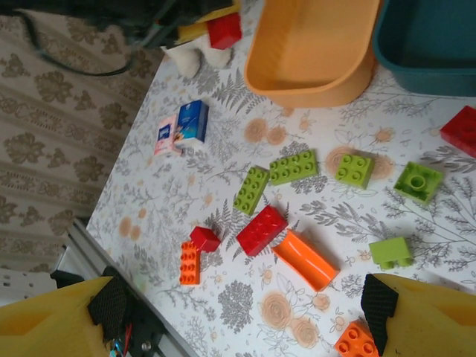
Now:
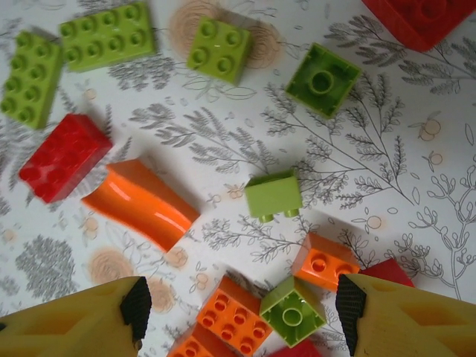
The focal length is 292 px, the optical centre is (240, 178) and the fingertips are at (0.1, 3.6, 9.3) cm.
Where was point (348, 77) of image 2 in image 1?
[435, 178]
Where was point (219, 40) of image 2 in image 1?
[353, 164]
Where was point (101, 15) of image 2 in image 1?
[291, 157]
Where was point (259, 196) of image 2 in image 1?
[378, 248]
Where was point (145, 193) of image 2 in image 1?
[308, 249]
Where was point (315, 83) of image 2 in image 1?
[413, 183]
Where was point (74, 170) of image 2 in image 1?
[266, 235]
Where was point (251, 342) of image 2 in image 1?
out of view
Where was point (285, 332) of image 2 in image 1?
out of view
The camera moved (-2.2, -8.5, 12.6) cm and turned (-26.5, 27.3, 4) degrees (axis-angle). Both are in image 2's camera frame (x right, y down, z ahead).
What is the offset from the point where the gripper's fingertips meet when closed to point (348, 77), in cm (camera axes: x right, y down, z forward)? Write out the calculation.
In image 1: (435, 178)
Lens distortion: small
Without the rotation = (435, 178) rotated by (26.5, -27.3, -4) degrees = (277, 34)
Parallax in x = 277 - 348 = -71 px
Pixels from centre = 277 - 240 = 37 px
Depth = (focal length * move right - pixels from centre * move ahead) / parallax = (292 * (-2.2) - 37 * 12.6) / (-71) = (-642.4 - 466.2) / (-71) = -1108.6 / (-71) = 15.6 cm
Right of the camera = (x - centre x) * depth / focal length = (348 - 240) * 15.6 / 292 = 5.8 cm
Down from the camera = (y - centre y) * depth / focal length = (77 - 178) * 15.6 / 292 = -5.4 cm
From the fingertips = (right, down, depth) - fingertips = (5.8, -5.4, 15.6) - (0.1, 3.6, 9.3) = (5.7, -9.0, 6.3) cm
If I closed now, would that point be between the fingertips? no
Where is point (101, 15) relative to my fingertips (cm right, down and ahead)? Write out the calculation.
In image 1: (291, 157)
Lens distortion: small
Without the rotation = (291, 157) rotated by (26.5, -27.3, -4) degrees = (135, 0)
Parallax in x = 135 - 101 = 34 px
Pixels from centre = 135 - 240 = -105 px
Depth = (focal length * move right - pixels from centre * move ahead) / parallax = (292 * (-2.2) - (-105) * 12.6) / 34 = (-642.4 - (-1323)) / 34 = 680.6 / 34 = 20.0 cm
Right of the camera: about -9.6 cm
Down from the camera: about -11.3 cm
From the fingertips = (right, down, depth) - fingertips = (-9.6, -11.3, 20.0) - (0.1, 3.6, 9.3) = (-9.7, -14.9, 10.7) cm
If I closed now, would that point be between the fingertips? no
